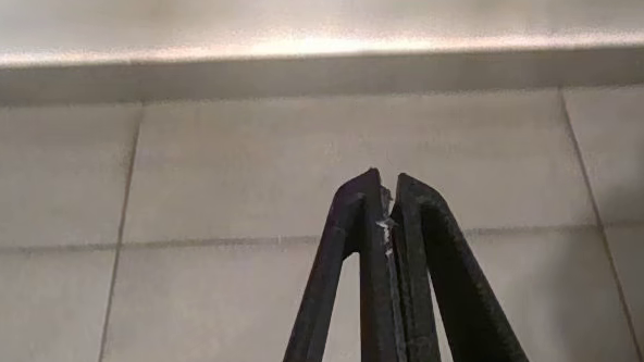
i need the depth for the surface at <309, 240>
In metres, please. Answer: 0.847 m or so.
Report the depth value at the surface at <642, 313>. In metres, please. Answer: Estimated at 0.786 m.
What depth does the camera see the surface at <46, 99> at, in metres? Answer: The camera is 0.993 m from the surface at <46, 99>.
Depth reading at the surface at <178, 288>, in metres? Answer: It's roughly 0.823 m from the lens.
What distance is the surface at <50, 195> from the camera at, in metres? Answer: The depth is 0.910 m.
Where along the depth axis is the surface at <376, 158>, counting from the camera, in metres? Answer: I'd estimate 0.925 m.
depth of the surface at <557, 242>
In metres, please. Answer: It's roughly 0.845 m from the lens.
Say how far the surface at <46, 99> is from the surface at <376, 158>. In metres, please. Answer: Straight line: 0.467 m.
